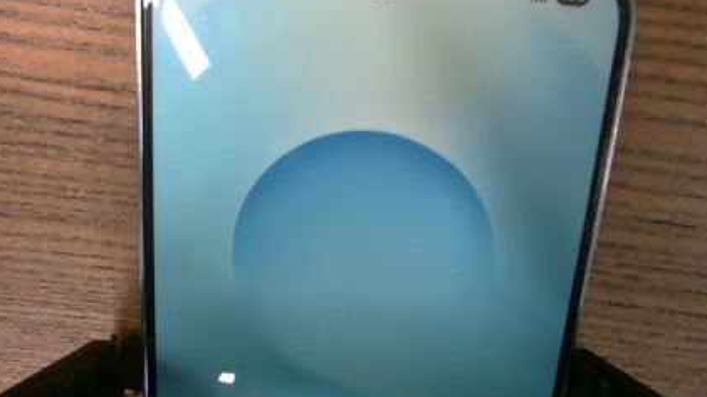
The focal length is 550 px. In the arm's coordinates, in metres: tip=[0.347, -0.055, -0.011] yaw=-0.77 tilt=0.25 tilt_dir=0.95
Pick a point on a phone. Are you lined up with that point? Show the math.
Phone: at (382, 83)
Spot straight below the gripper: (338, 372)
Error right in the picture ≈ 0.006 m
Error up in the picture ≈ 0.051 m
Picture right, in the arm's axes = (cos(yaw), sin(yaw)) = (cos(-0.77), sin(-0.77)) = (0.718, -0.696)
Picture up, in the arm's axes = (-sin(yaw), cos(yaw)) = (0.696, 0.718)
Move = error right * picture right + error up * picture up = 0.006 * (0.718, -0.696) + 0.051 * (0.696, 0.718) = (0.040, 0.032) m
New position = tip + move = (0.347, -0.055) + (0.040, 0.032) = (0.387, -0.023) m
Length of the move = sqrt(0.040^2 + 0.032^2) = 0.051 m
Lined up (within 0.02 m)? 0.051 >= 0.02, so no
